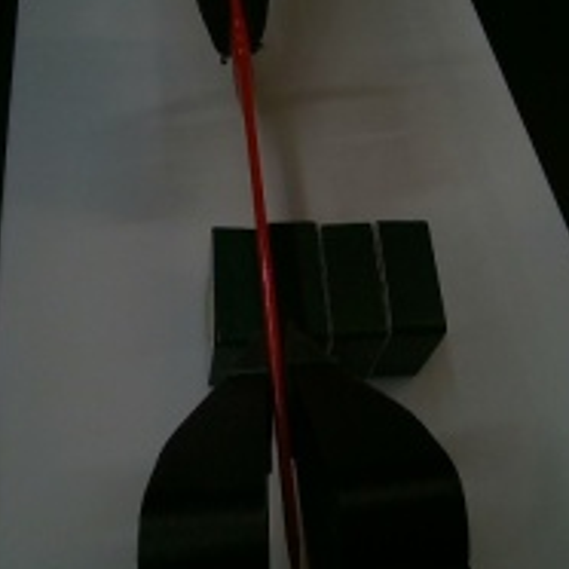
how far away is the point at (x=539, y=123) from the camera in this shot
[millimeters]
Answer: 265mm.
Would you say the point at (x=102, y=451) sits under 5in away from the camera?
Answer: No.
